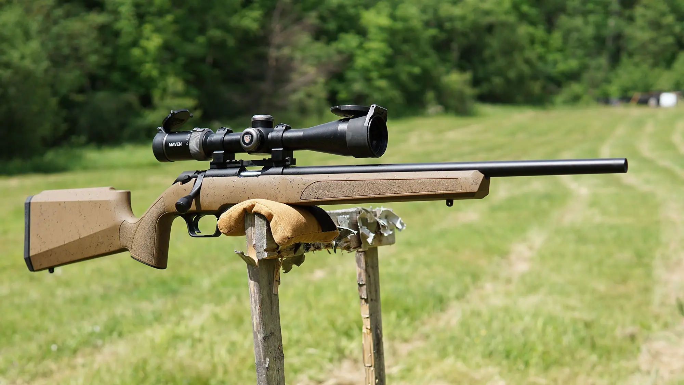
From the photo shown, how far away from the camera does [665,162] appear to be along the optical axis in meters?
21.5

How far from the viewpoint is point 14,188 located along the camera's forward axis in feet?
54.3

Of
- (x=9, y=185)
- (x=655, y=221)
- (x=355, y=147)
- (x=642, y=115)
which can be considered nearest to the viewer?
(x=355, y=147)

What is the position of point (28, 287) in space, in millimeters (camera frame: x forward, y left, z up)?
(7430, 3815, -1154)

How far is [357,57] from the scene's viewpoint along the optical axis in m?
45.2

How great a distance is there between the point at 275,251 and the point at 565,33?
271 feet

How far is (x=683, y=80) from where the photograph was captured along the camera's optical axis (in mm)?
66000

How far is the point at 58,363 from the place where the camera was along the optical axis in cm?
513

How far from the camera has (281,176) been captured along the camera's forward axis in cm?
302

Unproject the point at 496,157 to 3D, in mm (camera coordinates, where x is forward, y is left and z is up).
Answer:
(22672, -5728, 1297)

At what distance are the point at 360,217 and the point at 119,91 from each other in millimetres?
34314

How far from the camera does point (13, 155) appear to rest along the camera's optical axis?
23.6 m

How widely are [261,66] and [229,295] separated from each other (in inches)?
1379

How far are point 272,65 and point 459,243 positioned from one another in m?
32.6

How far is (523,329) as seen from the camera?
5488 millimetres

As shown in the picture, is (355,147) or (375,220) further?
(375,220)

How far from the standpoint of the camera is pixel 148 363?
15.8ft

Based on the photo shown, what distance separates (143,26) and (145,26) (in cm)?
15

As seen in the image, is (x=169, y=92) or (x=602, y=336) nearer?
(x=602, y=336)

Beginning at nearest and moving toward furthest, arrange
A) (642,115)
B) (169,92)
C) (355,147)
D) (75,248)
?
(355,147) → (75,248) → (169,92) → (642,115)

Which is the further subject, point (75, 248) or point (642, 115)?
point (642, 115)

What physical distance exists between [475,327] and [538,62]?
67647 millimetres

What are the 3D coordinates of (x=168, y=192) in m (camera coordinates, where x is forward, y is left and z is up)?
(3.41, 0.97, 0.00)
